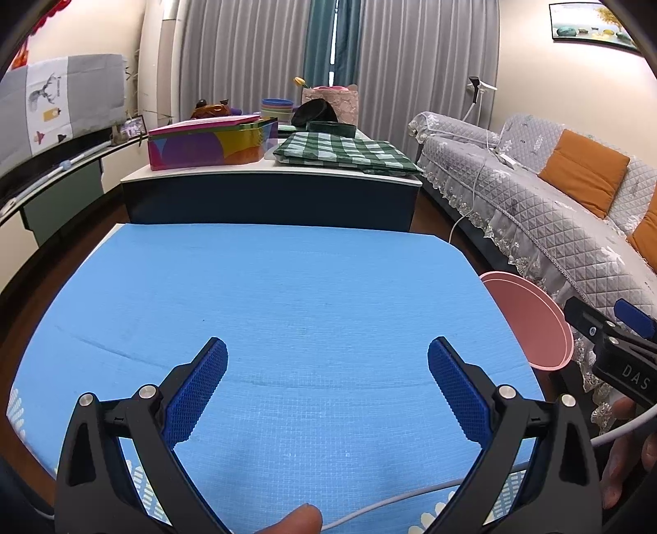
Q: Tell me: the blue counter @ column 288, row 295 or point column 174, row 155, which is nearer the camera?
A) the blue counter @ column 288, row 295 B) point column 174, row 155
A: A)
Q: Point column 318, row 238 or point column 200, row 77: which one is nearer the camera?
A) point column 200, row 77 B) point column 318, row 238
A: B)
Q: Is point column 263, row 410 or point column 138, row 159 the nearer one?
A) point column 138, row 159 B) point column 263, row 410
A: B)
